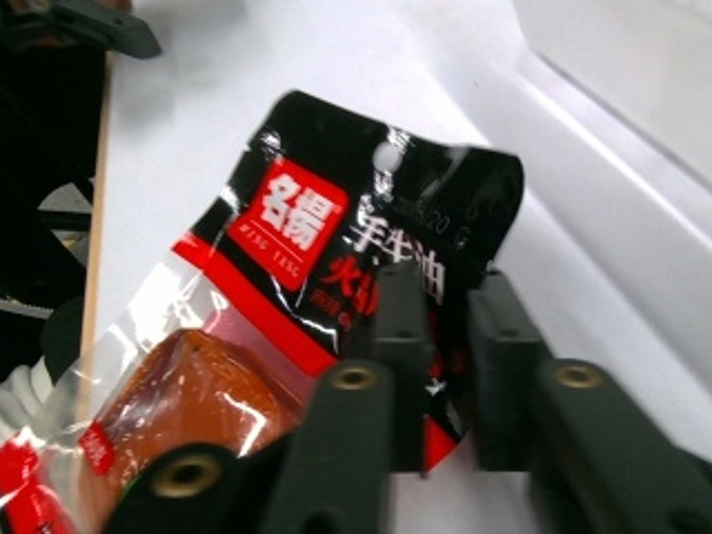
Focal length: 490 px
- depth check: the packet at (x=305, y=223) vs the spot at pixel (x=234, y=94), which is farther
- The spot at pixel (x=234, y=94), I'd say.
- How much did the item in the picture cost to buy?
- Can't tell from the photo.
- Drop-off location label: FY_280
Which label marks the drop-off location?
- The drop-off location is labelled FY_280.
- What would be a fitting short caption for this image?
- Gripper over a packaged hotpot base
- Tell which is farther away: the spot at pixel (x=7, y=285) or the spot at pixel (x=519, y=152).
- The spot at pixel (x=7, y=285) is more distant.
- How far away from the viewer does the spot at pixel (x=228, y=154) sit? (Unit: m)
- Maybe 0.219 m.
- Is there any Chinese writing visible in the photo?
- Yes, there is.
